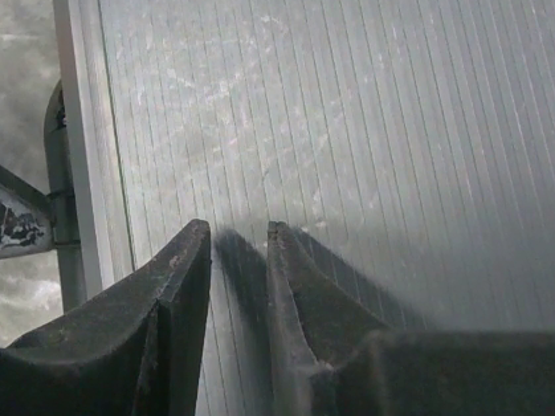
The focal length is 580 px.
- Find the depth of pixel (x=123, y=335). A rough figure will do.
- ~8cm
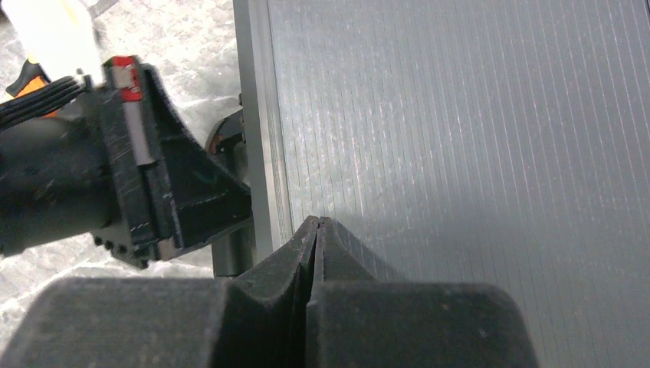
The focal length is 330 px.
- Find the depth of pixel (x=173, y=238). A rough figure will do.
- ~17cm
